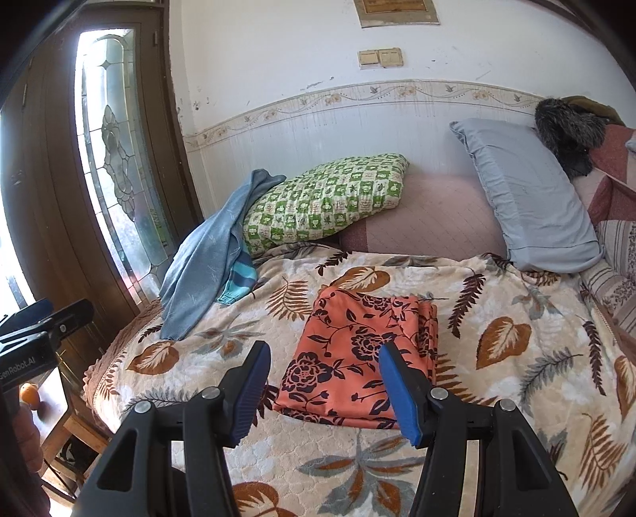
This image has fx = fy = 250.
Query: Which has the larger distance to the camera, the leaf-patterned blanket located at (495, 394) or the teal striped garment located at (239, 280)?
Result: teal striped garment
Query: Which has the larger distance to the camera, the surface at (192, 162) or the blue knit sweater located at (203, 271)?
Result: surface at (192, 162)
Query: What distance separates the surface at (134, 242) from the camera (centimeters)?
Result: 86.4
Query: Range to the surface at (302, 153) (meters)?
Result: 0.969
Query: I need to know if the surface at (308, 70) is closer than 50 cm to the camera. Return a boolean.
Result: False
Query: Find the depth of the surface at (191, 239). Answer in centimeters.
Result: 74.9
